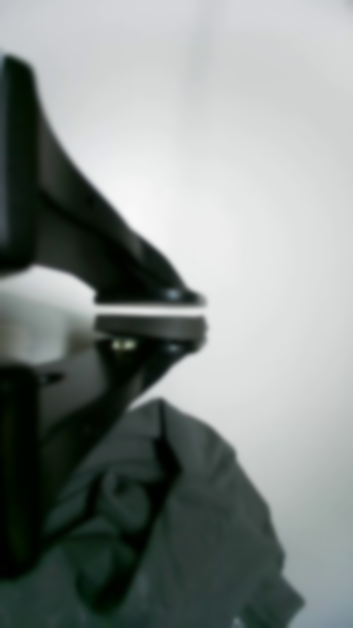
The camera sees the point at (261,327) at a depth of 17 cm.
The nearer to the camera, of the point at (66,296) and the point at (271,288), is the point at (66,296).
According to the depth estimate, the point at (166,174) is 14 cm from the camera.
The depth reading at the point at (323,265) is 19 cm.
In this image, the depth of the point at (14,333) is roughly 12 cm.
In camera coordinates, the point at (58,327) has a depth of 13 cm.
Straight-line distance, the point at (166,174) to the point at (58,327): 10 cm.
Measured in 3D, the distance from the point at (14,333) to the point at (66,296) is 3 cm.
